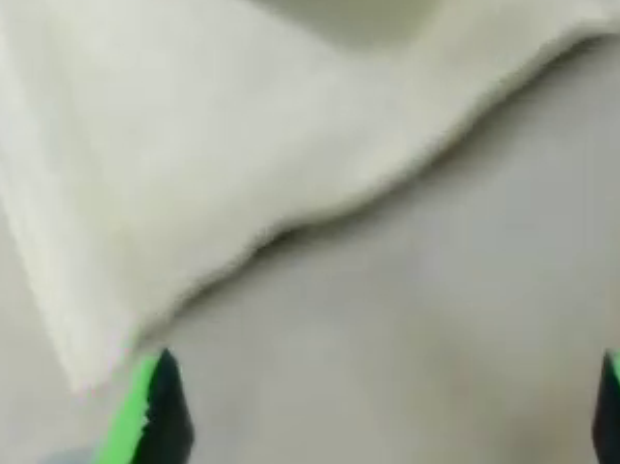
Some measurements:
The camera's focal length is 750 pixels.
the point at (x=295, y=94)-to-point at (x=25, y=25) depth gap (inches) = 2.2
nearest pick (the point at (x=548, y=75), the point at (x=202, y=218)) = point at (x=548, y=75)
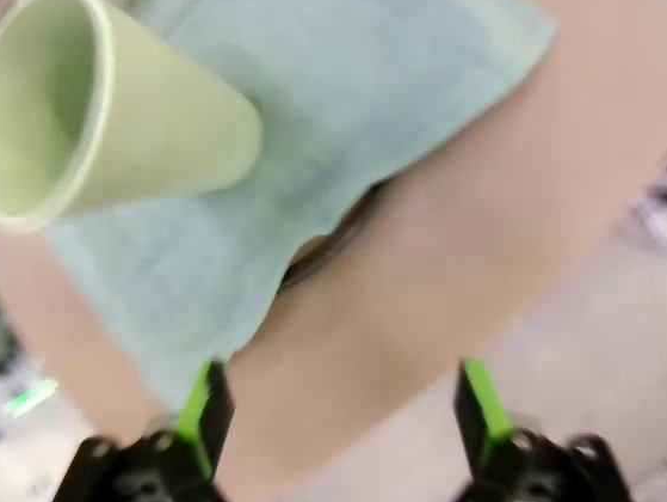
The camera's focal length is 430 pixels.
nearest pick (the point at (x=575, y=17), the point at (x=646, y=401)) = point at (x=575, y=17)
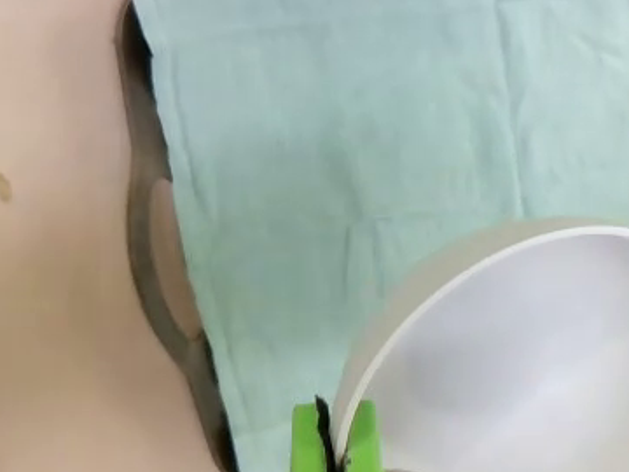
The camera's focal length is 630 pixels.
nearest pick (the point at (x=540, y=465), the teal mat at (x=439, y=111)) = point at (x=540, y=465)
